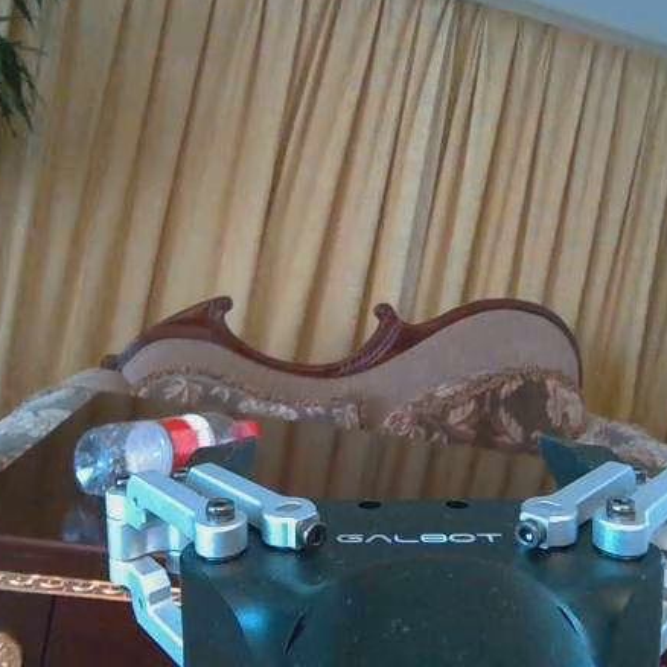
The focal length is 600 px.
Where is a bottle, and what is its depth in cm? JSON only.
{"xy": [114, 449], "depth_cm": 50.6}
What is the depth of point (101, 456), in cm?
50.3
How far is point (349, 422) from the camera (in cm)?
187.6
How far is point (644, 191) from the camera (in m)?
2.90
